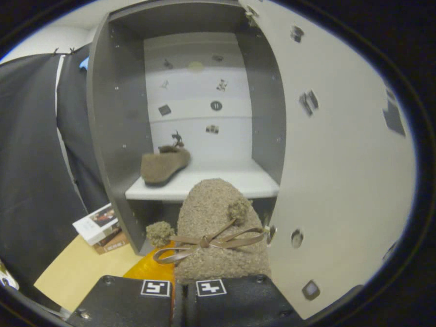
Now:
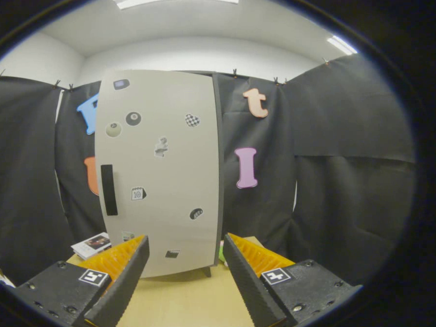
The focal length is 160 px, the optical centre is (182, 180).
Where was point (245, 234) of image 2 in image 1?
hidden
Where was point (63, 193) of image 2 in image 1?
[70, 158]
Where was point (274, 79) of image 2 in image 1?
out of view
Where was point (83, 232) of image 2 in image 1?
[95, 199]
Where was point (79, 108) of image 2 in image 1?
[81, 65]
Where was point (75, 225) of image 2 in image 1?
[87, 193]
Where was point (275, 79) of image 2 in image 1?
out of view
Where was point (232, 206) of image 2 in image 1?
hidden
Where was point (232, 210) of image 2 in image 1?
hidden
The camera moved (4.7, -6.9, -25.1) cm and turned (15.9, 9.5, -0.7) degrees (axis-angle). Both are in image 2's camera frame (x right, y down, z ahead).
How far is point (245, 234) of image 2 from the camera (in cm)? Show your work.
Match in image 1: hidden, so can't triangulate
Estimated depth ≈ 111.4 cm
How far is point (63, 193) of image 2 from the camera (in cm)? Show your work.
Match in image 1: (70, 158)
Lens distortion: too large to triangulate
Estimated depth ≈ 102.9 cm
